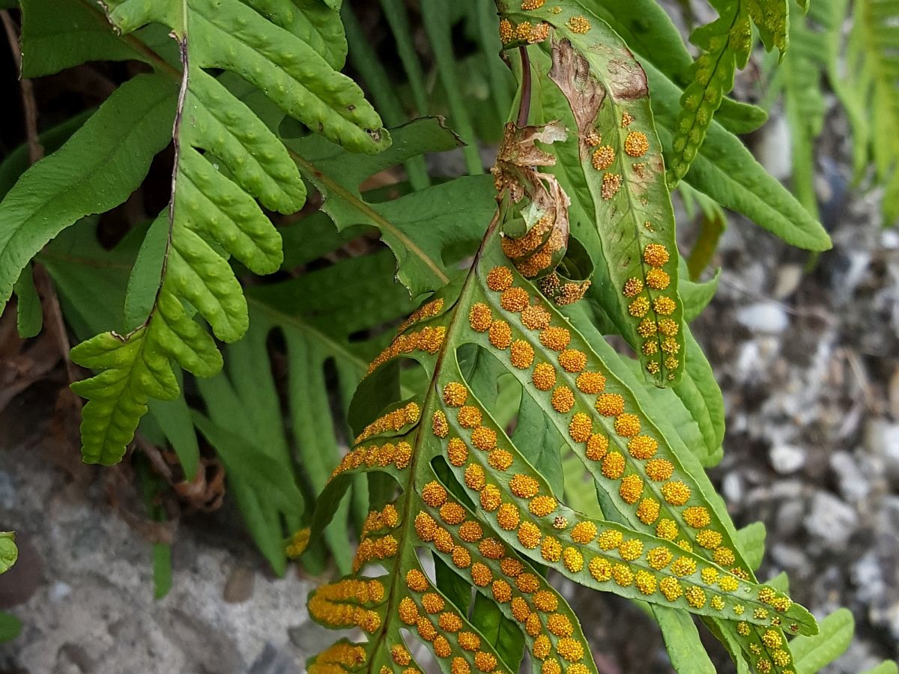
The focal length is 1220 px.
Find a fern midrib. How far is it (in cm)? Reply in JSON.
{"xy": [421, 435], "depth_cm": 12.0}
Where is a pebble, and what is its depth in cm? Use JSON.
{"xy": [831, 520], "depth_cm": 25.5}
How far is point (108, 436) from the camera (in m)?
0.115
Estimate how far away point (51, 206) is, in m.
0.121
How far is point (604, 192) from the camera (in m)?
0.119
